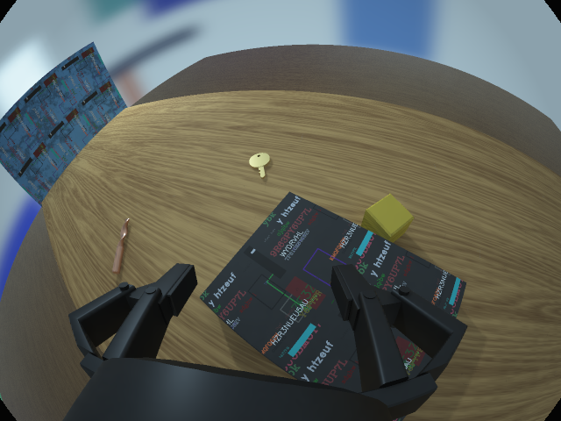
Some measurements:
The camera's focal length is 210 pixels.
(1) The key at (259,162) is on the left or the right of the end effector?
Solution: left
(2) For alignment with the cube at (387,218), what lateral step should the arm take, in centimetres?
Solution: right 9.4
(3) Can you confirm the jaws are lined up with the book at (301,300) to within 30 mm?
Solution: No.
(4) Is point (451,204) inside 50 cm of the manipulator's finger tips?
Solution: Yes.
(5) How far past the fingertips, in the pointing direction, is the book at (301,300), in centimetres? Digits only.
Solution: 2.8
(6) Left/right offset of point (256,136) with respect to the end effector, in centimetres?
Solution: left 2.7
